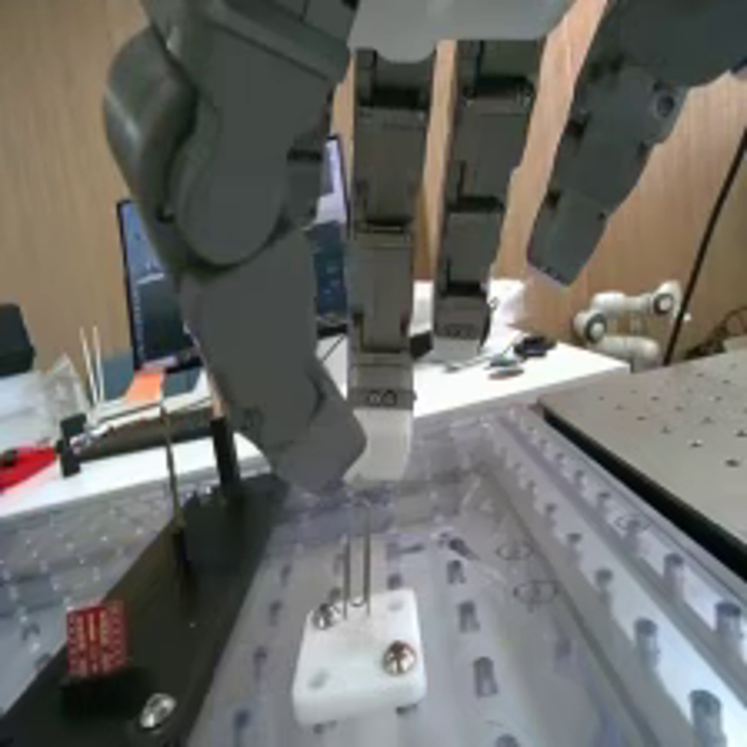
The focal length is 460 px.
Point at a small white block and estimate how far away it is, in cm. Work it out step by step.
Position in the image: (358, 665)
Opposite edges: (298, 668), (422, 643)
Apparent span = √((422 − 298)² + (668 − 643)²) = 126 px
Real span ≈ 3.9 cm
Distance = focal length × real span ÷ apparent span = 460 × 3.9 ÷ 126 = 14.2 cm
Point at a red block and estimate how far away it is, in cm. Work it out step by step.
Position in the image: (95, 638)
Opposite edges: (68, 640), (125, 640)
Apparent span = 125 − 68 = 57 px
Real span ≈ 1.9 cm
Distance = focal length × real span ÷ apparent span = 460 × 1.9 ÷ 57 = 15.3 cm
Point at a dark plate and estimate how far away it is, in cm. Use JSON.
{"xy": [208, 585], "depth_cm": 19.8}
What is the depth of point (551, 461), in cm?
25.4
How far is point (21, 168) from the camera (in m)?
2.631
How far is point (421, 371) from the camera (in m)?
0.906
